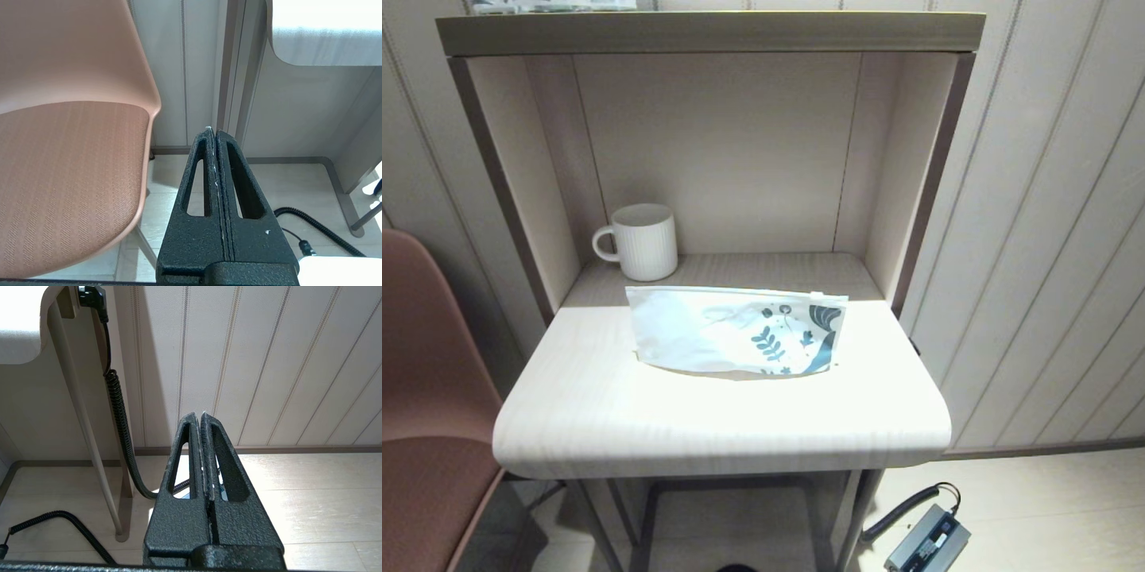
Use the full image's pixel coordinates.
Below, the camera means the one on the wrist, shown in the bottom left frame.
Roughly how far is the point at (344, 309) from the point at (307, 306) in the actual scene? Answer in a sentence.

Taking depth into account, the point at (344, 309) and the point at (307, 306) are 9.7 cm apart.

Quick one: the point at (67, 459) or the point at (307, 306), which is farther out from the camera? Answer in a sentence.

Measured from the camera, the farther of the point at (307, 306) and the point at (67, 459) is the point at (67, 459).

Tell me how far into the scene the point at (82, 527) sits, measured from the camera. Answer in a sentence.

The camera is separated from the point at (82, 527) by 75.3 cm.

